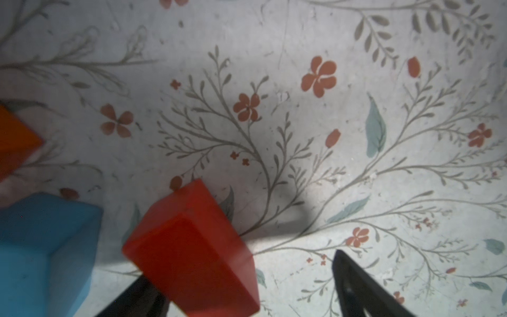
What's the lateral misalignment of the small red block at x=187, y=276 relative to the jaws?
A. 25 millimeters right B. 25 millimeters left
B
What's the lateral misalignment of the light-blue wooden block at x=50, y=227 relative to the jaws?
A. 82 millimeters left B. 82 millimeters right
A
